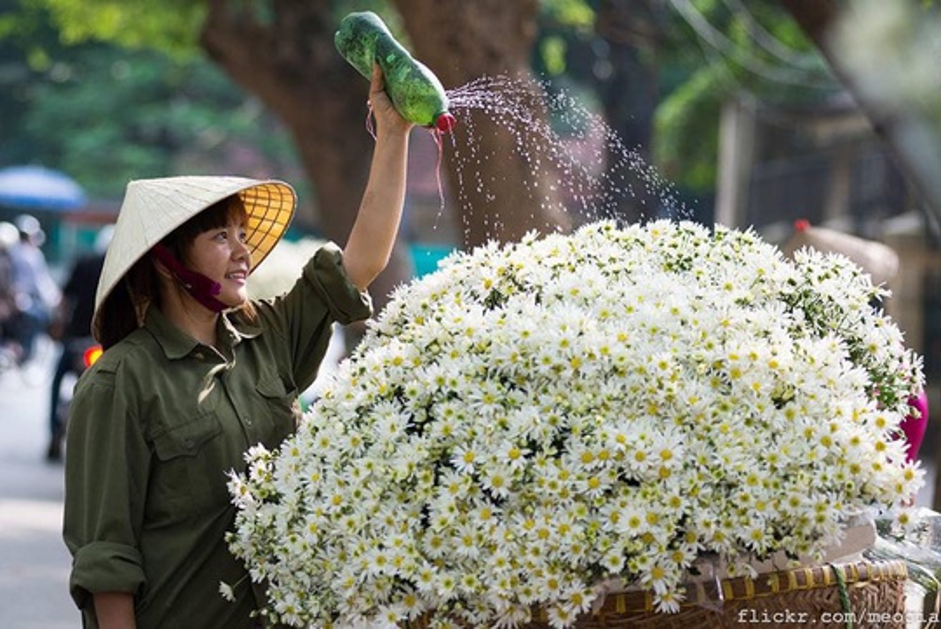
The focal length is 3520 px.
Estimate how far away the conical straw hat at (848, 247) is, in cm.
1148.4
